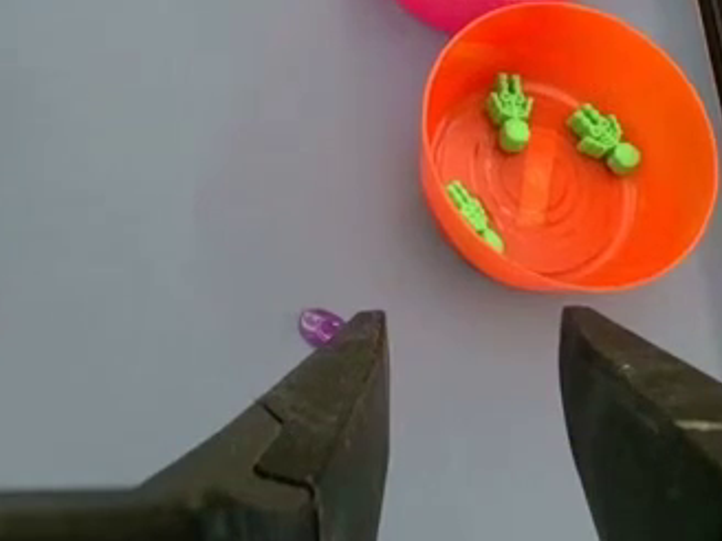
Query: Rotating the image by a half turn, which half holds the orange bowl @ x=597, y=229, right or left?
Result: left
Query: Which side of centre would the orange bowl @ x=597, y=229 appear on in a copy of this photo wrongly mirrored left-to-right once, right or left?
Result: left
